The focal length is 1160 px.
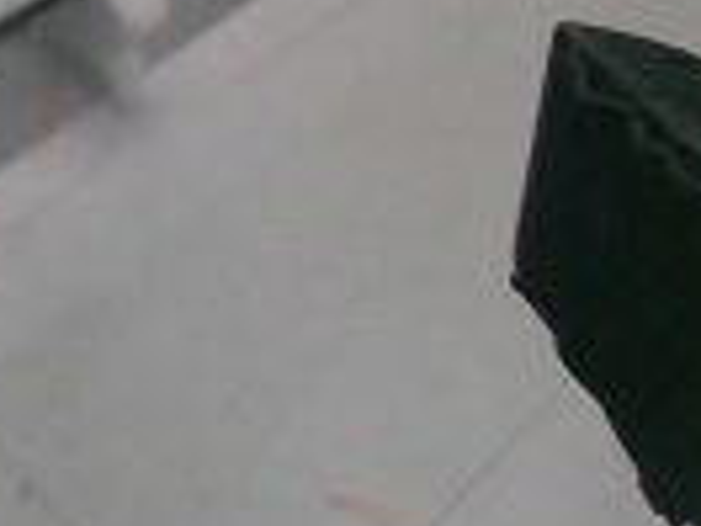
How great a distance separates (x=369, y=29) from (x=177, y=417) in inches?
4.48

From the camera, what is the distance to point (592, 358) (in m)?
0.108

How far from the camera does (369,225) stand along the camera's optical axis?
0.241 metres

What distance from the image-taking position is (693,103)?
0.101 metres

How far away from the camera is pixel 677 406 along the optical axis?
0.097 metres

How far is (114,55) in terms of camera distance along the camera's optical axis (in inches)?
9.22

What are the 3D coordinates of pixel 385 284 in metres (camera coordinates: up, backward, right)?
(-0.004, -0.234, 0.005)

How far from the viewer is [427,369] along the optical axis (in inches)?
8.86

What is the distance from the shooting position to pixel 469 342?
0.760ft

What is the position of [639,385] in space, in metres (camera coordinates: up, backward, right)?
(-0.010, -0.102, 0.023)

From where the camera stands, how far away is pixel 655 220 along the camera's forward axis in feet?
0.324

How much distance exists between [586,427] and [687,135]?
139 millimetres

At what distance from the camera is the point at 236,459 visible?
0.203m

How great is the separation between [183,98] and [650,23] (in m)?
0.125

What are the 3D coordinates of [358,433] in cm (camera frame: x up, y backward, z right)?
(-3.0, -21.3, 0.0)

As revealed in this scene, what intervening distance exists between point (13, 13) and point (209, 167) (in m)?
0.053
